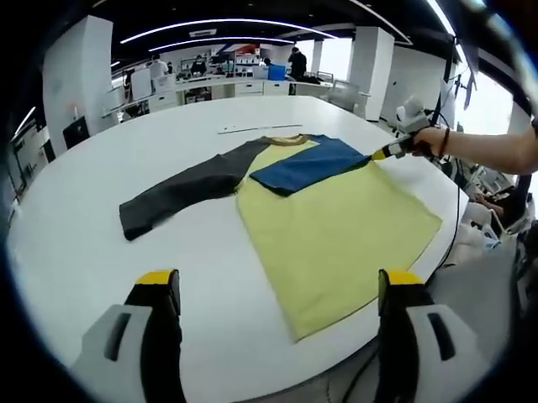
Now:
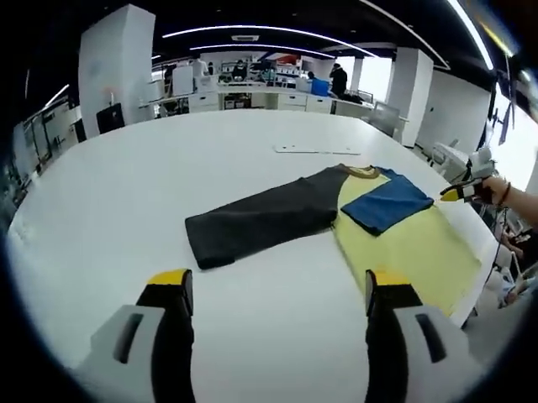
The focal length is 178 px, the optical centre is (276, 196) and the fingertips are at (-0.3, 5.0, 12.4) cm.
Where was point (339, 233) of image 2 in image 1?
[240, 198]
